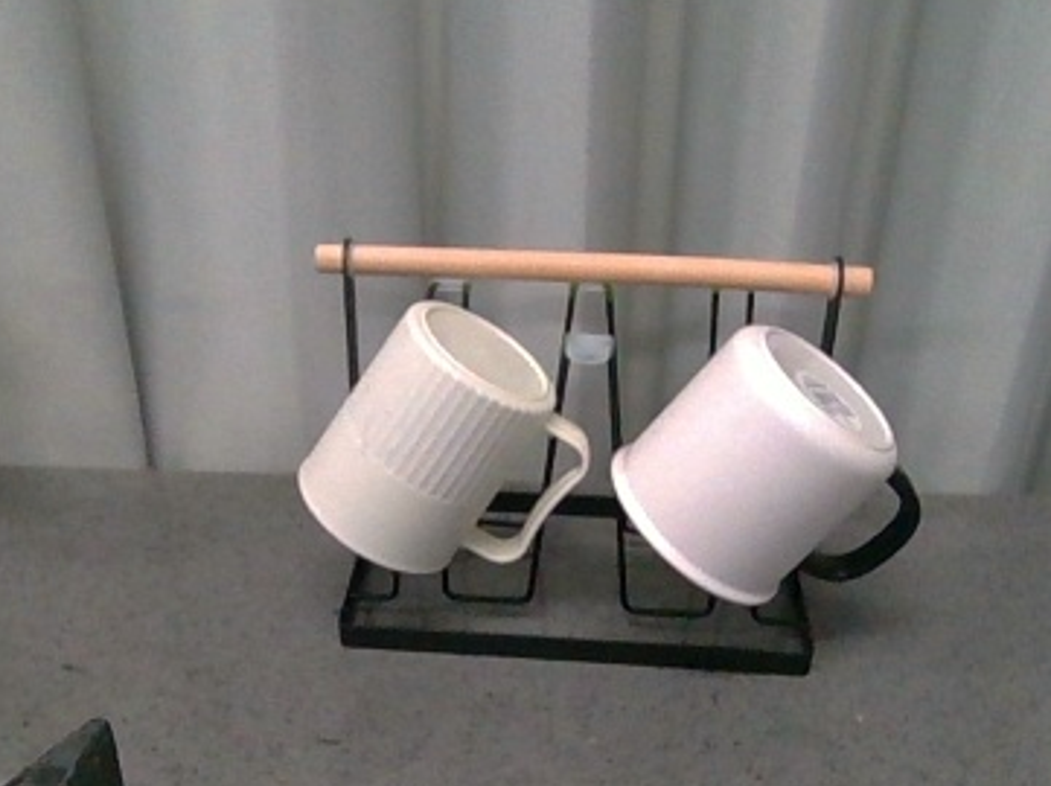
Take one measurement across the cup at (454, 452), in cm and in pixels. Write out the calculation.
Actual size ≈ 11.4 cm
Edge pixels: (380, 562), (523, 350)
Size in the image = √((523 - 380)² + (562 - 350)²) = 256 px
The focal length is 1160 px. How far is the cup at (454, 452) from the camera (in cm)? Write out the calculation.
Depth = focal length · actual size / size in the image = 1160 · 11.4 / 256 = 51.7 cm
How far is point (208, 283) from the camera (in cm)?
65.4
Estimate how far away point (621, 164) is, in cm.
62.0
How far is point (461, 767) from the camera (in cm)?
49.0
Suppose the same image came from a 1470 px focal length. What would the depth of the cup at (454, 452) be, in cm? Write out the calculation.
Depth = focal length · actual size / size in the image = 1470 · 11.4 / 256 = 65.5 cm
